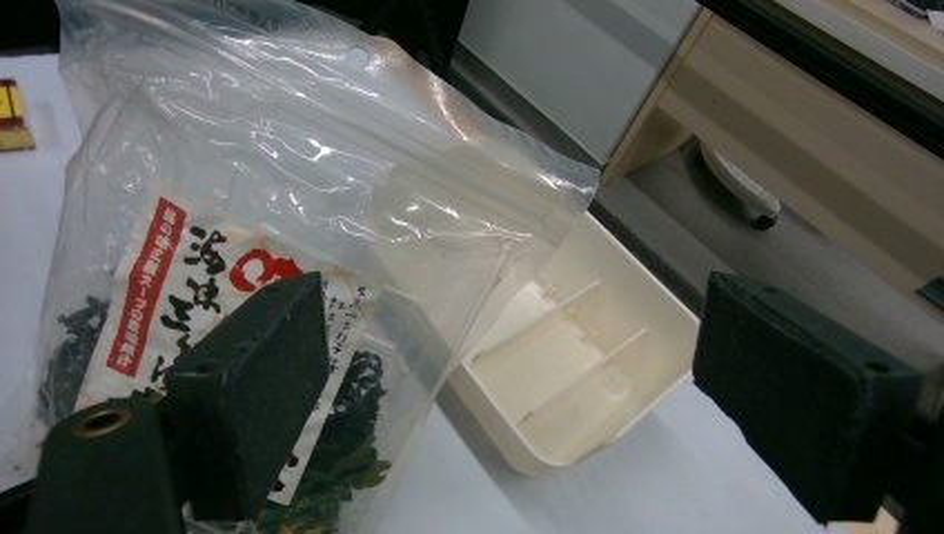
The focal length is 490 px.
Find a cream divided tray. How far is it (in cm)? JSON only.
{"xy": [577, 361], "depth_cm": 38.7}
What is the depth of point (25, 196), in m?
0.349
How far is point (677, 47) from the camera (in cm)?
126.9
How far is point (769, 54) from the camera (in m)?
1.141
